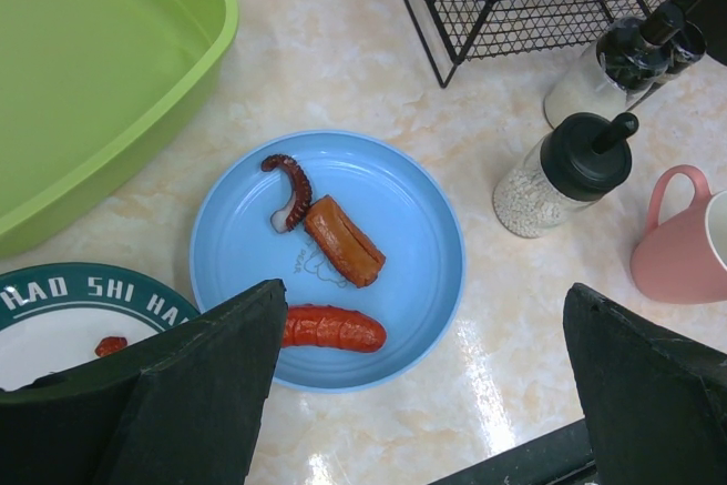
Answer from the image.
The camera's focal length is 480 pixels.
If you pull the black-lidded jar at <573, 167> toward the centre of the photo, on which side of it are you, right or left?
Options: right | left
Answer:
left
From the camera's view, a person staring at the pink mug at <714, 255> hears 'look at the black-lidded jar at <573, 167>'. Which way do they turn, right or left?
Options: right | left
Answer:
left
If a box is put right beside the sausage at <325, 326> on its right-hand side in the picture, is it horizontally closer to the pink mug at <714, 255> than the sausage at <325, 326> is?
Options: yes | no
Answer:
yes
